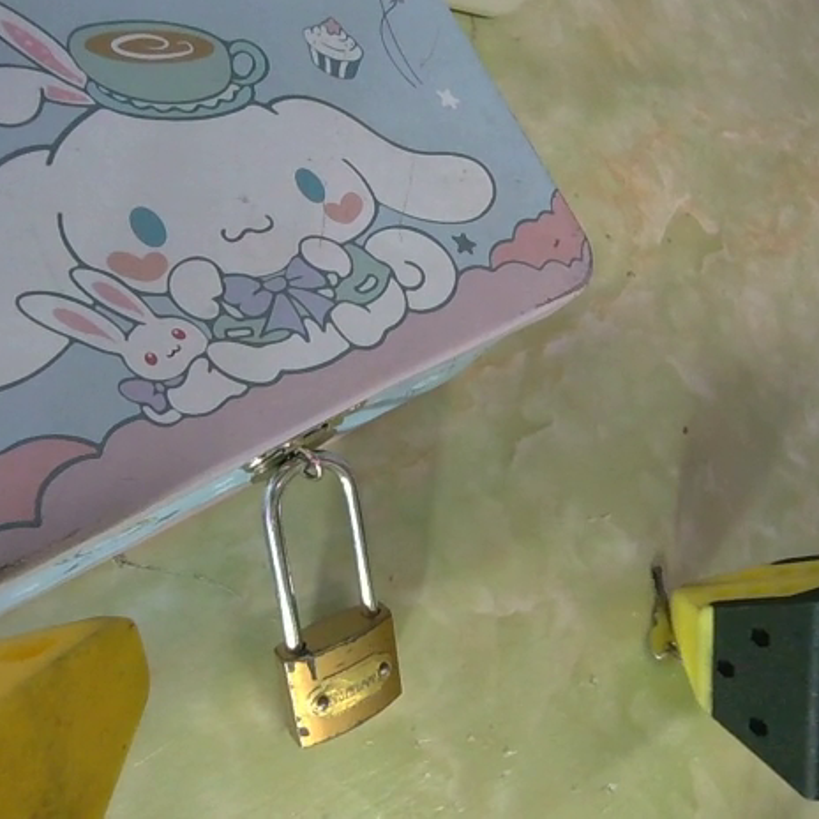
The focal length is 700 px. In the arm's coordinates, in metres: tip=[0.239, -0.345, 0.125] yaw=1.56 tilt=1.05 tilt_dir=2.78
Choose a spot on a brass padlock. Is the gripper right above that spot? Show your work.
Brass padlock: pixel (341, 676)
Going straight down, the gripper lands at: (298, 655)
Error right in the image ~ 0.012 m
Error up in the image ~ -0.004 m
Image right, in the arm's axes = (cos(yaw), sin(yaw)) = (cos(1.56), sin(1.56)) = (0.011, 1.000)
Image up, in the arm's axes = (-sin(yaw), cos(yaw)) = (-1.000, 0.011)
Move = error right * image right + error up * image up = 0.012 * (0.011, 1.000) + (-0.004) * (-1.000, 0.011) = (0.004, 0.012) m
New position = tip + move = (0.239, -0.345) + (0.004, 0.012) = (0.243, -0.333) m
Length of the move = sqrt(0.004**2 + 0.012**2) = 0.013 m
Lined up (within 0.02 m)? 0.013 < 0.02, so yes
